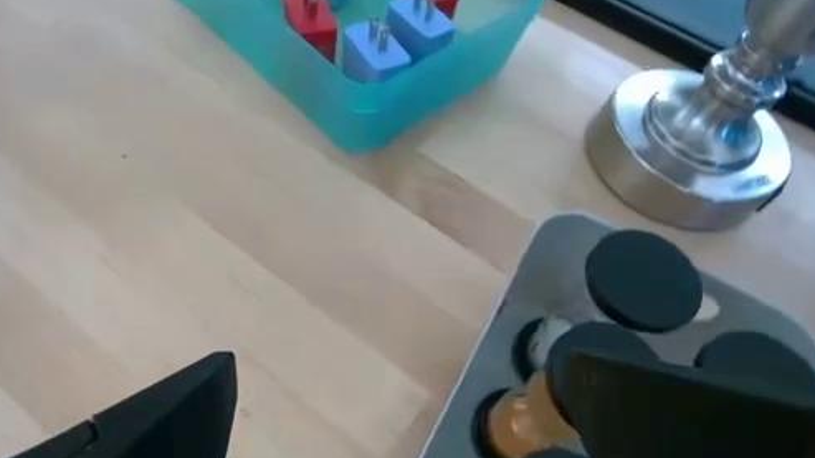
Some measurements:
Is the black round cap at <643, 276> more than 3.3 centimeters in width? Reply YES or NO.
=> YES.
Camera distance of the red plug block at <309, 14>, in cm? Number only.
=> 35.5
